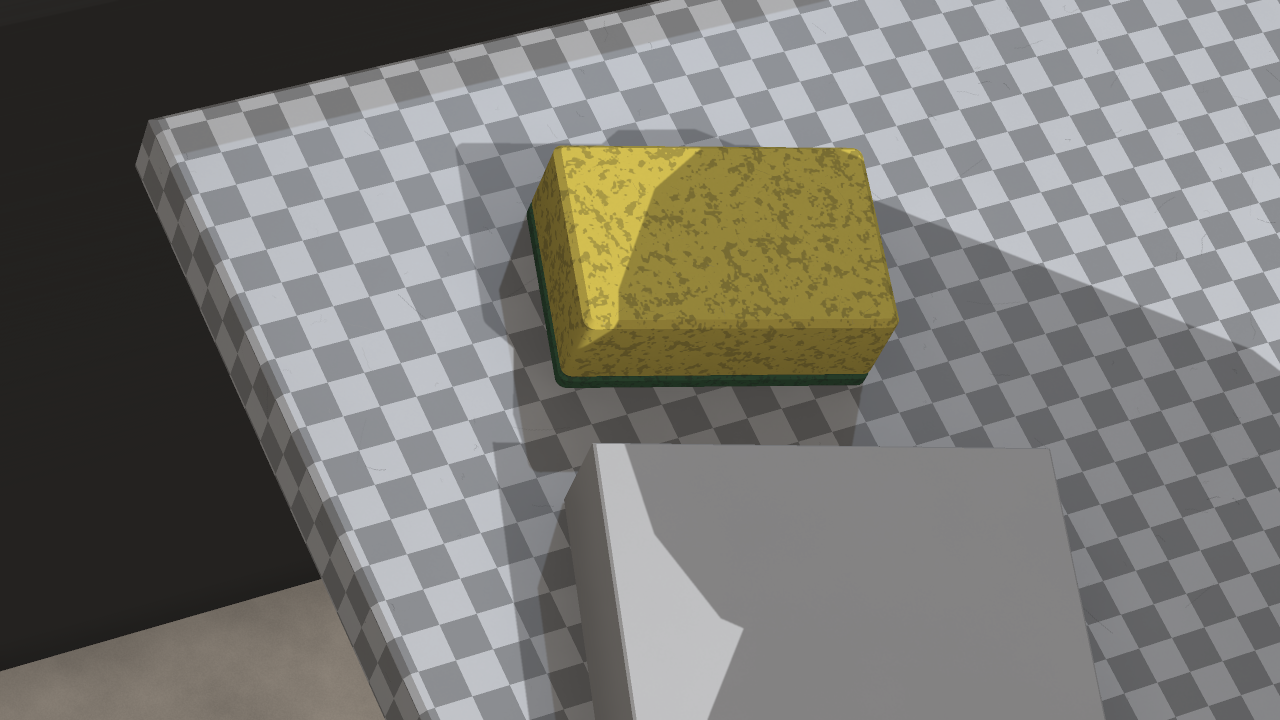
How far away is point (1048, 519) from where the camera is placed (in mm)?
1282

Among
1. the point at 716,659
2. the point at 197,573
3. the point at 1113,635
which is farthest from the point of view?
the point at 197,573

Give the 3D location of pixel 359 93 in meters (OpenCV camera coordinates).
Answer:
(-0.088, -0.083, 1.341)

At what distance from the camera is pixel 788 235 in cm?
130.9

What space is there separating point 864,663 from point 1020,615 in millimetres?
54

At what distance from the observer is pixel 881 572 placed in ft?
4.124

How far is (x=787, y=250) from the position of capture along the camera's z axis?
4.285 ft

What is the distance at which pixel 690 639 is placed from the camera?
122.8 centimetres

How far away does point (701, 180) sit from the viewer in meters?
1.311

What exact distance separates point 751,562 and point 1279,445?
210 millimetres

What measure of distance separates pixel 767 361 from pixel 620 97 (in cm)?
11.2

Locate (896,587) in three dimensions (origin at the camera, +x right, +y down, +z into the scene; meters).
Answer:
(0.075, 0.067, 1.256)

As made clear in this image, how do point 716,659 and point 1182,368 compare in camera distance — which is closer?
point 716,659

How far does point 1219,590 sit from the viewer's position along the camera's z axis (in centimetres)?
132.9

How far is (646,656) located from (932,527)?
10.4cm

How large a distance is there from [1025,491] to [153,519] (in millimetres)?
812

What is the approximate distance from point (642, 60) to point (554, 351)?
121 mm

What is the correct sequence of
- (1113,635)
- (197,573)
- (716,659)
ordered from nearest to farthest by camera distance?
(716,659), (1113,635), (197,573)

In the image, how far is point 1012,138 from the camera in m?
1.400

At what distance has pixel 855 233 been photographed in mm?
1316

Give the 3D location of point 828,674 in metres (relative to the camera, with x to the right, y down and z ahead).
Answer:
(0.054, 0.091, 1.234)

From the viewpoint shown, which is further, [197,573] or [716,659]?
[197,573]
